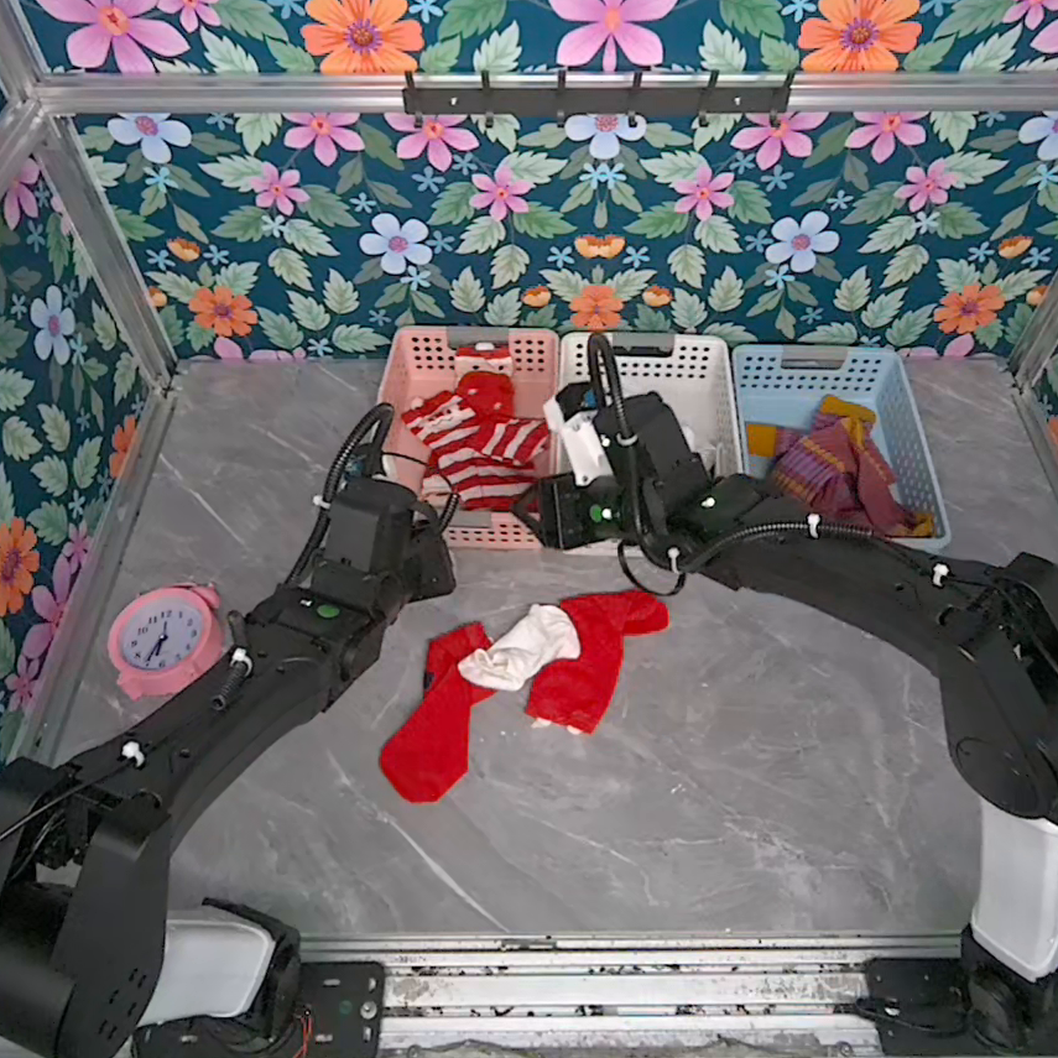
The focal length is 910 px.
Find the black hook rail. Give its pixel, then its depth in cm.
(775, 103), 93.7 cm
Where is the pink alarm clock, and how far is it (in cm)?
(156, 634), 94.3 cm
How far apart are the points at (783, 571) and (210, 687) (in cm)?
37.5
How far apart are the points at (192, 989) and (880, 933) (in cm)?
57.2
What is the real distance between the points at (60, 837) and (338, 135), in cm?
76.9
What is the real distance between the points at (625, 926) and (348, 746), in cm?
31.1
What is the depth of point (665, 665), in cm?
95.3
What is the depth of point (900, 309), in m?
1.203
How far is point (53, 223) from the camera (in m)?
1.027
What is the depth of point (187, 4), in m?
0.891
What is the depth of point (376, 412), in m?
0.688
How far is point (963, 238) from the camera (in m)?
1.113
